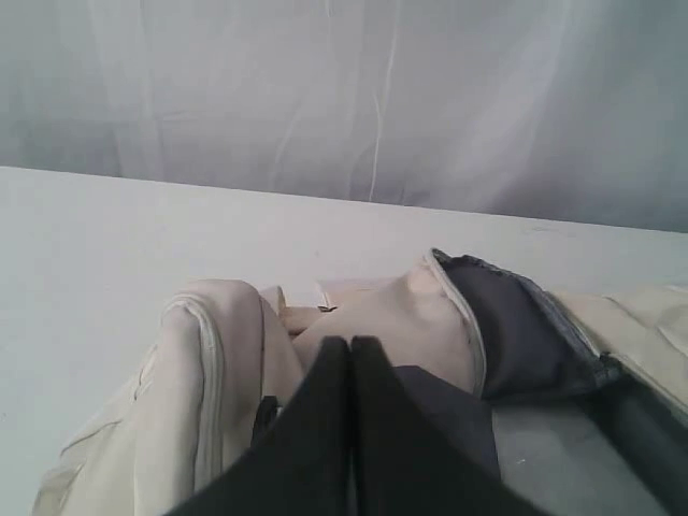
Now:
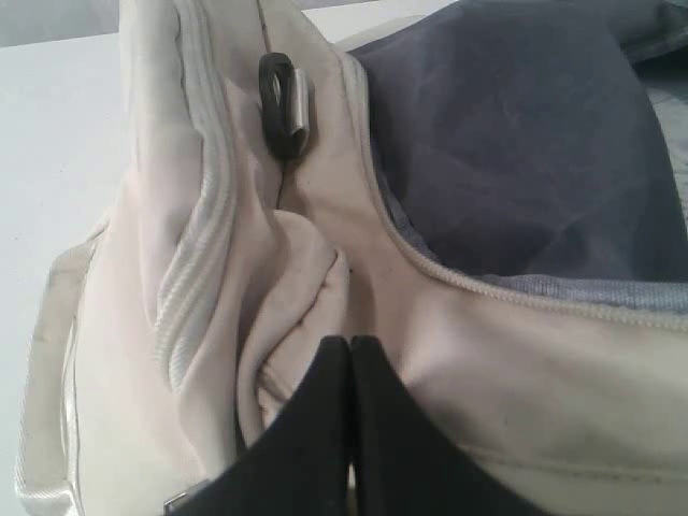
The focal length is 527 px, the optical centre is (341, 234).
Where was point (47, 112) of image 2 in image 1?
[56, 269]
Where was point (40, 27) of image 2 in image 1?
[62, 151]
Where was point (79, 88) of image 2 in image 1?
[88, 244]
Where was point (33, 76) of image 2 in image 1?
[49, 217]
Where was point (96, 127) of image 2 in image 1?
[97, 299]
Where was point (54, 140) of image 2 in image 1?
[57, 307]
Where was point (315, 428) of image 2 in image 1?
on the gripper
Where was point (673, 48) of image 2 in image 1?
[566, 395]
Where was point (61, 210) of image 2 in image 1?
[52, 398]
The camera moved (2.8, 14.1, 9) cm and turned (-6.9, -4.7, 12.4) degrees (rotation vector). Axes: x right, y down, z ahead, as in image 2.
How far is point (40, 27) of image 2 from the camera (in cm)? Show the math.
Match in image 1: (62, 151)
Lens distortion: small
Corrected for the turn = (62, 151) rotated by (6.9, 4.7, -12.4) degrees = (93, 146)
Shift in y = 146 - 27 = 119 px
Pixels from centre = 146 - 234 = -88 px
Depth = (focal length * move down - pixels from centre * move ahead) / shift = (527 * 14.1 - (-88) * 9) / 119 = (7430.7 - (-792)) / 119 = 8222.7 / 119 = 69.1 cm
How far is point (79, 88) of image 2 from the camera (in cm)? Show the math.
Match in image 1: (88, 244)
Lens distortion: small
Corrected for the turn = (88, 244) rotated by (6.9, 4.7, -12.4) degrees = (140, 229)
Shift in y = 229 - 88 = 141 px
Pixels from centre = 229 - 234 = -5 px
Depth = (focal length * move down - pixels from centre * move ahead) / shift = (527 * 14.1 - (-5) * 9) / 141 = (7430.7 - (-45)) / 141 = 7475.7 / 141 = 53.0 cm
